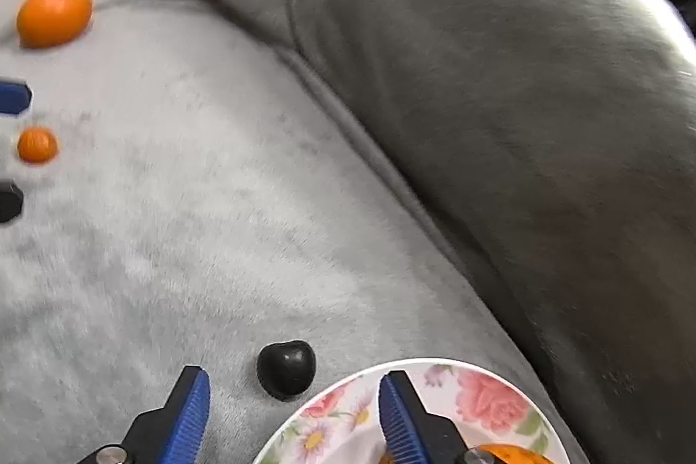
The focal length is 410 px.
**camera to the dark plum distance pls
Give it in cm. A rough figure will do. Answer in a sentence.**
Along the camera's viewing axis, the dark plum is 18 cm out.

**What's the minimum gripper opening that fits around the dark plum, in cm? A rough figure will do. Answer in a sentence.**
A grasp on the dark plum requires a jaw opening of about 3 cm.

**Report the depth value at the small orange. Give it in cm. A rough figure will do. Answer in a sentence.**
The camera sees the small orange at a depth of 22 cm.

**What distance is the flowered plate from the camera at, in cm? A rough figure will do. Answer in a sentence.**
The flowered plate lies at roughly 18 cm from the camera.

